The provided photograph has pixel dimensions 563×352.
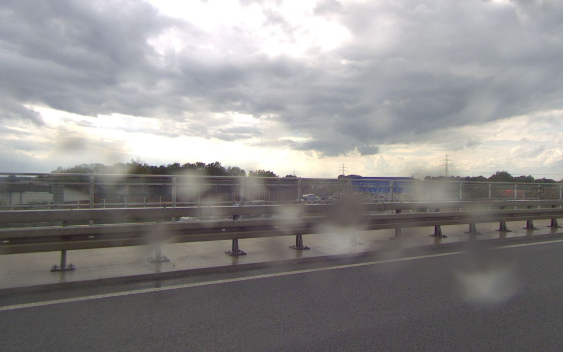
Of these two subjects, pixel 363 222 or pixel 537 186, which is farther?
pixel 537 186

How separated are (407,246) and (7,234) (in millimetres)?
6758

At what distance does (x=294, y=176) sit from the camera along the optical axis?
1122cm

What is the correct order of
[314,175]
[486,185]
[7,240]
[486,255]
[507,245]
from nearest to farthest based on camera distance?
[7,240]
[486,255]
[507,245]
[314,175]
[486,185]

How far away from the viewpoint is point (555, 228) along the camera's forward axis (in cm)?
1076

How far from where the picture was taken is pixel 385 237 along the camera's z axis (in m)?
8.49

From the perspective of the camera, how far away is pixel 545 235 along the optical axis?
32.7 ft

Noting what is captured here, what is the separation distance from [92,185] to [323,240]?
5.22 meters

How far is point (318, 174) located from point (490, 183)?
28.0ft

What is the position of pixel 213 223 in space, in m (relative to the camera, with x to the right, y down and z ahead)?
(-1.11, 0.76, 6.46)

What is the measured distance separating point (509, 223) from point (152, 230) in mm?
10416

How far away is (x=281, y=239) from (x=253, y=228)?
100 centimetres

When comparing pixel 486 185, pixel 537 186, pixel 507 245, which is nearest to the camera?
pixel 507 245

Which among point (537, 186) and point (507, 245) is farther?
point (537, 186)

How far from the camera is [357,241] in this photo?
318 inches

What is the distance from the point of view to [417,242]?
8112 mm

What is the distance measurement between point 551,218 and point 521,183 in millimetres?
5145

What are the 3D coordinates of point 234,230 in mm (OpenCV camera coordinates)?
(-794, 889, 6614)

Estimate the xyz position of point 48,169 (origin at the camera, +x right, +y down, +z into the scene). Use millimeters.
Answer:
(-4934, -132, 8374)

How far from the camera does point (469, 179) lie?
1503cm

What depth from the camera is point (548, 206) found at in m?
11.6

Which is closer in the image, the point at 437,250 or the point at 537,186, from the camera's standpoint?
the point at 437,250

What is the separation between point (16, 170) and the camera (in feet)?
26.7
